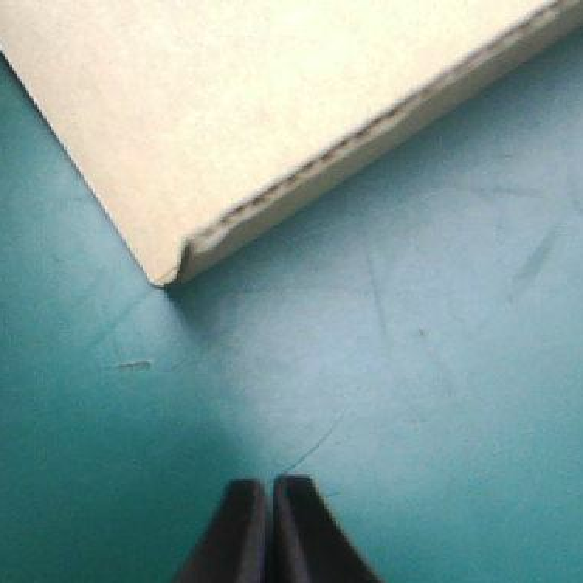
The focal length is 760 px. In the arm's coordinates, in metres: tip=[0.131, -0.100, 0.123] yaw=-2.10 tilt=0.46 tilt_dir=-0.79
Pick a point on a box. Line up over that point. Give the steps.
Box: at (241, 126)
Where the gripper would land: (241, 494)
Gap right in the picture ≈ 0.002 m
Gap up in the picture ≈ 0.084 m
Picture right, in the arm's axes = (cos(yaw), sin(yaw)) = (cos(-2.10), sin(-2.10)) = (-0.505, -0.863)
Picture up, in the arm's axes = (-sin(yaw), cos(yaw)) = (0.863, -0.505)
Move = gap right · picture right + gap up · picture up = 0.002 · (-0.505, -0.863) + 0.084 · (0.863, -0.505) = (0.071, -0.044) m
Goal = tip + move = (0.131, -0.100) + (0.071, -0.044) = (0.202, -0.144) m
Length of the move = √(0.071² + (-0.044)²) = 0.084 m
Lined up before moving (within 0.02 m)? 0.084 ≥ 0.02, so no
